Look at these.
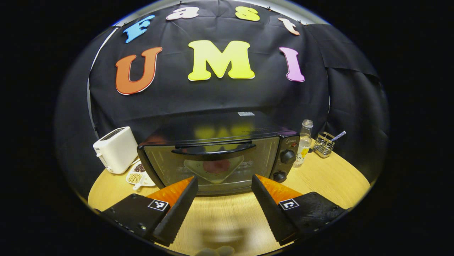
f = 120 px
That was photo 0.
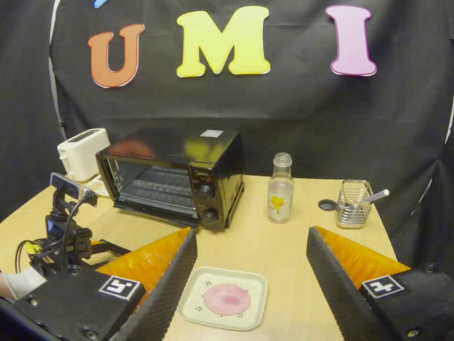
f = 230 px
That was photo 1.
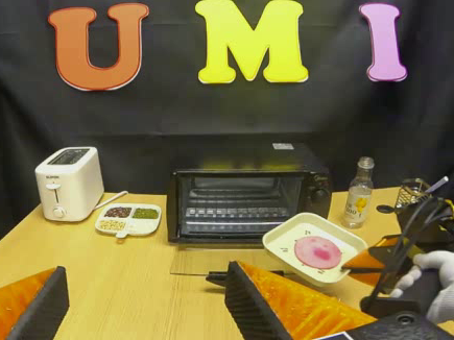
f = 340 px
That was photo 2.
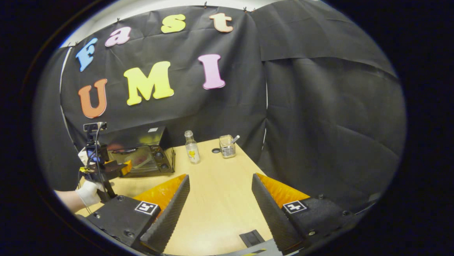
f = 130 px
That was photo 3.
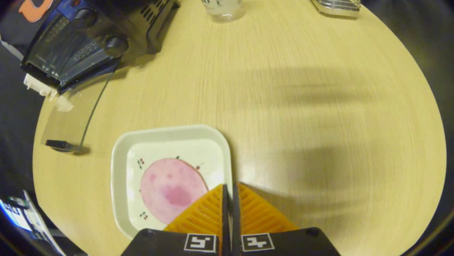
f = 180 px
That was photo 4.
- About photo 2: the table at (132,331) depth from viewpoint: 43.7cm
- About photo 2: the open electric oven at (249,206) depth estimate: 78.0cm
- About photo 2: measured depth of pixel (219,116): 95.9cm
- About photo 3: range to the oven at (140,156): 43.1cm
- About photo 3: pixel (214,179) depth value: 48.0cm
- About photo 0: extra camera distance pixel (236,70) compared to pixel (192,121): 18.7cm
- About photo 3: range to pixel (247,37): 80.4cm
